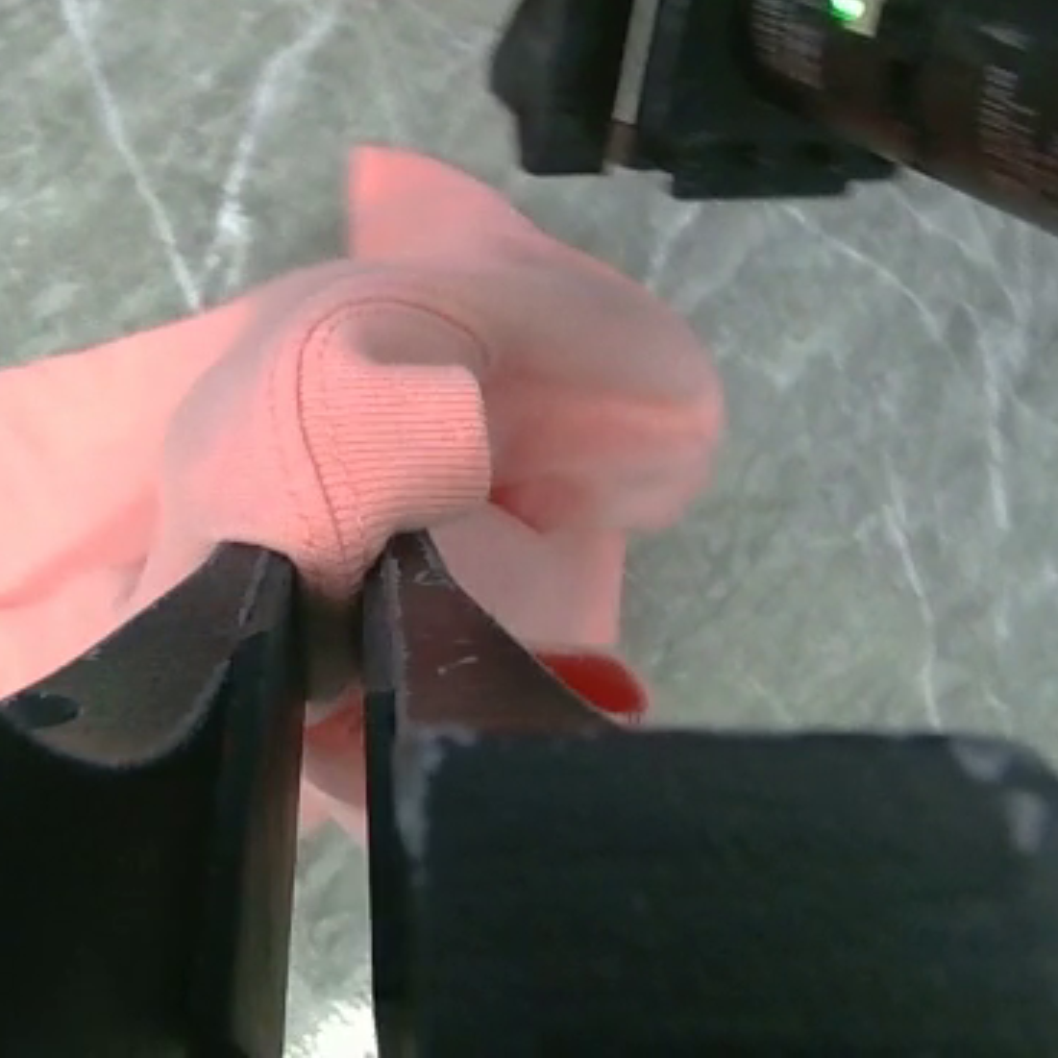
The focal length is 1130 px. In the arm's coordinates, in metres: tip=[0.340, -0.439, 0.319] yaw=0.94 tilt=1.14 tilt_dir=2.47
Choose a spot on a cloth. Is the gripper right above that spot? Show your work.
Cloth: at (27, 537)
Spot straight below the gripper: (346, 507)
Gap right in the image: about -0.111 m
Gap up in the image: about 0.029 m (as if seen from straight overhead; perspective puts the point's pixel below the landing spot)
Image right, in the arm's axes = (cos(yaw), sin(yaw)) = (cos(0.94), sin(0.94)) = (0.590, 0.808)
Image up, in the arm's axes = (-sin(yaw), cos(yaw)) = (-0.808, 0.590)
Move = gap right * image right + gap up * image up = -0.111 * (0.590, 0.808) + 0.029 * (-0.808, 0.590) = (-0.089, -0.073) m
Target = tip + move = (0.340, -0.439) + (-0.089, -0.073) = (0.251, -0.512) m
Distance to move = sqrt((-0.089)^2 + (-0.073)^2) = 0.115 m
Lined up (within 0.02 m)? 0.115 >= 0.02, so no
